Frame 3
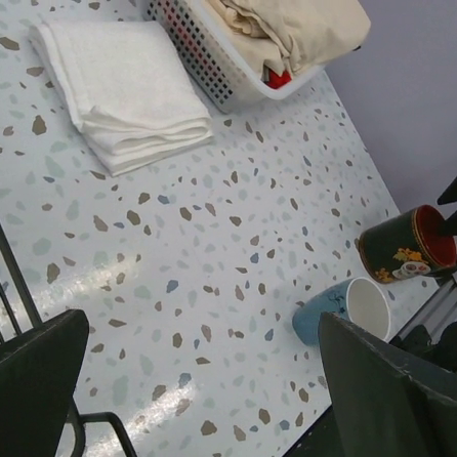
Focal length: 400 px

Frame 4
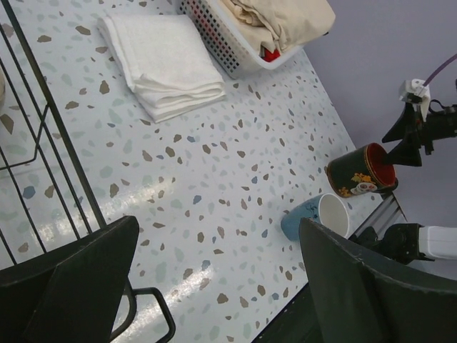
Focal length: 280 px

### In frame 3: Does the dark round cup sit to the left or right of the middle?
right

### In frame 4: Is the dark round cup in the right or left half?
right

